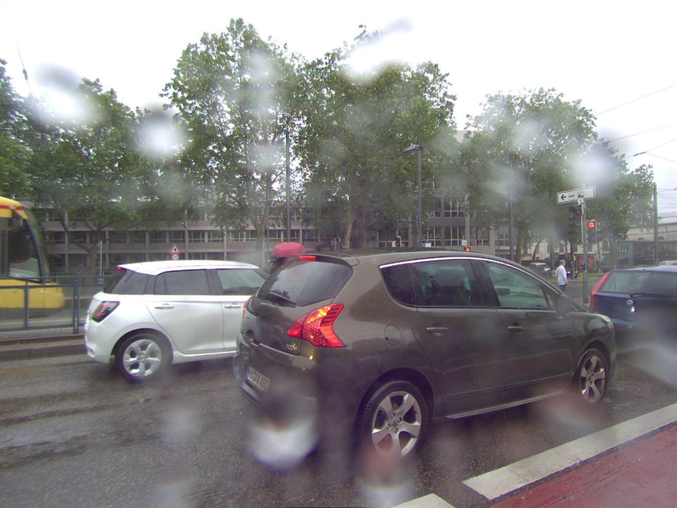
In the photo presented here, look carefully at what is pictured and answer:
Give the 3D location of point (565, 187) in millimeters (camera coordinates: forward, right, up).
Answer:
(16876, 9058, 2544)

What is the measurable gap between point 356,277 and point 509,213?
44329 millimetres

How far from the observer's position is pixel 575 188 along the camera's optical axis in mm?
16568

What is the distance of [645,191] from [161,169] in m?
73.9

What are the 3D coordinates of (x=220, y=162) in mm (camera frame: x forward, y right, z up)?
(31439, -8979, 6670)

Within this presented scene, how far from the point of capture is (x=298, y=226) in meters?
61.4

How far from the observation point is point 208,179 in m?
34.4

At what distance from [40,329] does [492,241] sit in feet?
199

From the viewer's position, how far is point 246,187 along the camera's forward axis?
34.8 meters

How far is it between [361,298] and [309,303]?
0.42 m

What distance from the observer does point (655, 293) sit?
6399 mm

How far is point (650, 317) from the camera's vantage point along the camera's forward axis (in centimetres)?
638

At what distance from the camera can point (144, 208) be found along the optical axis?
55.6 m

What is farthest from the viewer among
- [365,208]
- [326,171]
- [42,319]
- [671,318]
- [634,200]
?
[634,200]

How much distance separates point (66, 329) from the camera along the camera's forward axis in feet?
24.1

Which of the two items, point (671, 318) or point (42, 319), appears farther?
point (42, 319)

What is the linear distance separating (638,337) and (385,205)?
35.0m

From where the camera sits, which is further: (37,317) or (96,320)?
(37,317)

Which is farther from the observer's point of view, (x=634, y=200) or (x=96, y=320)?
(x=634, y=200)

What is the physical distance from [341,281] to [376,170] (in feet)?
93.2

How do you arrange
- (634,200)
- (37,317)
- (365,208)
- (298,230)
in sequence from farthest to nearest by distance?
(634,200)
(298,230)
(365,208)
(37,317)

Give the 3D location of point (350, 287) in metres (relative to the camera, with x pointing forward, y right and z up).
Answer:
(2.97, 0.09, -0.23)

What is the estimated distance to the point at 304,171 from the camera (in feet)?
132
